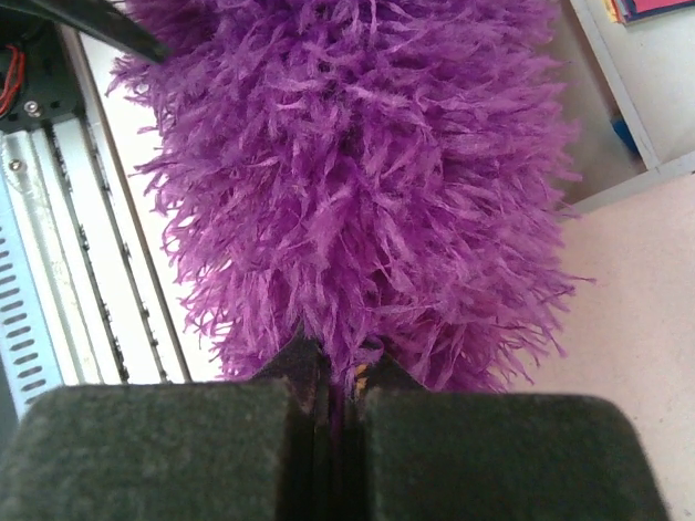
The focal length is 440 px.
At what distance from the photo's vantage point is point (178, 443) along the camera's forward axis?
3.9 cm

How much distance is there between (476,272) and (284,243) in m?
0.046

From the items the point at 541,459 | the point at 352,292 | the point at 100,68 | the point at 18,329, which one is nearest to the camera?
the point at 541,459

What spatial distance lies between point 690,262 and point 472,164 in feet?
1.296

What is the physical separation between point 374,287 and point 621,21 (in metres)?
0.292

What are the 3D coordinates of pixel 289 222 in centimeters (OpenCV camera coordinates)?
(-1.4, -0.9, 10.3)

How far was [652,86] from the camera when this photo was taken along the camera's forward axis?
27.5 centimetres

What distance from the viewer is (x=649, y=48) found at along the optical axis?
10.90 inches

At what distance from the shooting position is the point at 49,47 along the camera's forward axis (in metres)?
0.369

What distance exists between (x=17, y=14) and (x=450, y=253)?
1.413 feet

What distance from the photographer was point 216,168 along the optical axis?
108 millimetres

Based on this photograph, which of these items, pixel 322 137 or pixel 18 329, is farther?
pixel 18 329

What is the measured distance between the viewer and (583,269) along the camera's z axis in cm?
38.3

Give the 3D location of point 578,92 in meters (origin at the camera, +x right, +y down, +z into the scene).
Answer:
(0.215, -0.157, 0.408)

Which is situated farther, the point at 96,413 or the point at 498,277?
the point at 498,277

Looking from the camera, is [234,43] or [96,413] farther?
[234,43]

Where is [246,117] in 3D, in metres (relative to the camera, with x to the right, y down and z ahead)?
(-0.024, -0.034, 0.104)

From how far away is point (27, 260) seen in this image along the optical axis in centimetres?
35.3

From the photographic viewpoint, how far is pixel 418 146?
3.84 inches

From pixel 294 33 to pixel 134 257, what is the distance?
0.307 m

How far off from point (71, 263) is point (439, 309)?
35.5cm

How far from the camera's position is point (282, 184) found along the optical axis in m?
0.102

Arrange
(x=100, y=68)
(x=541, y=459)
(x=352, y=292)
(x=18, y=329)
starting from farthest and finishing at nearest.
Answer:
(x=100, y=68) → (x=18, y=329) → (x=352, y=292) → (x=541, y=459)
